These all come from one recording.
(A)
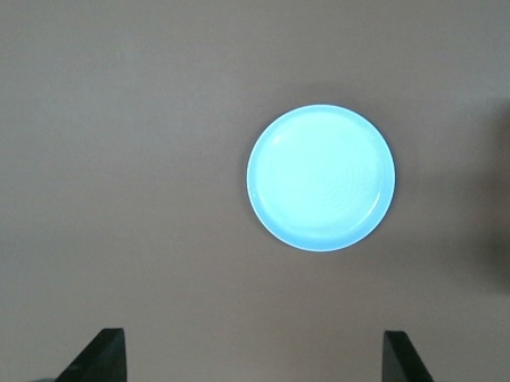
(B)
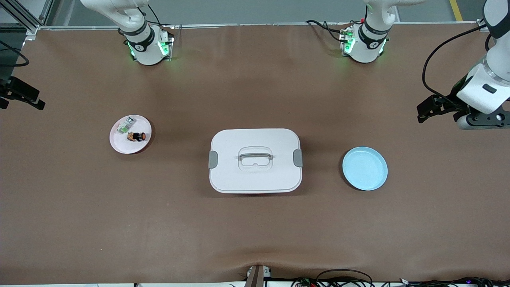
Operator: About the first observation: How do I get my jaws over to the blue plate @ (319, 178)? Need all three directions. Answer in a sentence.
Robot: For the tool tip to get to the blue plate @ (319, 178), move it 0.059 m to the right, 0.041 m up and 0.400 m forward.
